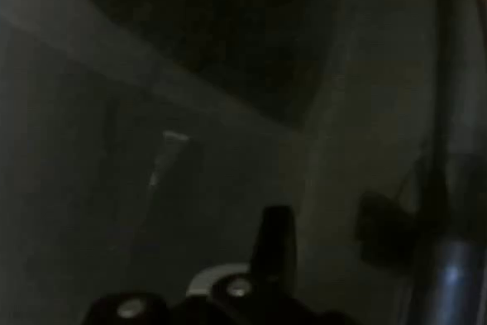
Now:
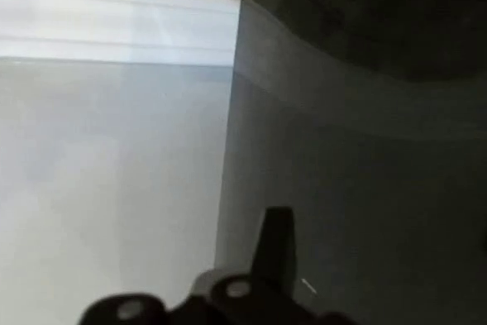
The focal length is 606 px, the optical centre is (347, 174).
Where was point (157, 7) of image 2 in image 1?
out of view
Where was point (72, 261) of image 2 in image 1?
out of view
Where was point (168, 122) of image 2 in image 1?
out of view
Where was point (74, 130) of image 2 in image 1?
out of view
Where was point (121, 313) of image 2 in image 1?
on the gripper
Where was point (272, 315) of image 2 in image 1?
on the gripper
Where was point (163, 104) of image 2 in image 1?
out of view
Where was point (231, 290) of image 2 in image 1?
on the gripper
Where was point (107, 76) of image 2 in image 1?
out of view
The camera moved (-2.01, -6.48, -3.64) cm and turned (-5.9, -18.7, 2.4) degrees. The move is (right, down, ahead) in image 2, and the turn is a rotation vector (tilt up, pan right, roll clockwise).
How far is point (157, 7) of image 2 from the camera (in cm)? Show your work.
Match in image 1: out of view, so can't triangulate
Depth: about 45.7 cm
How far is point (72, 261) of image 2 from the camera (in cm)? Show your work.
Match in image 1: out of view, so can't triangulate
Depth: about 44.8 cm
